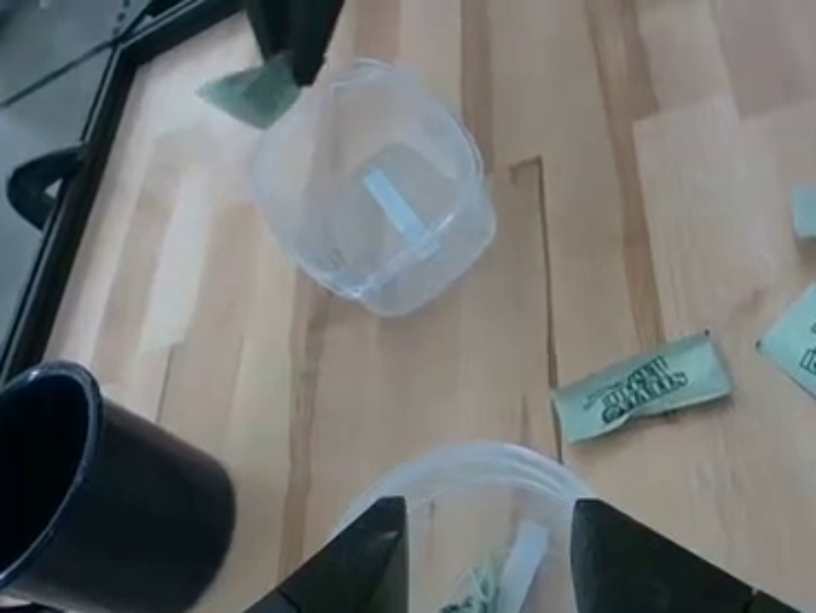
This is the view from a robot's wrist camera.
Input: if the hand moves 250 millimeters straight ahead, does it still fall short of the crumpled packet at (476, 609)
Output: Nope
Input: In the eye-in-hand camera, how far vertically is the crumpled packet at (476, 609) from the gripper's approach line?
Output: Around 97 millimeters down, I think.
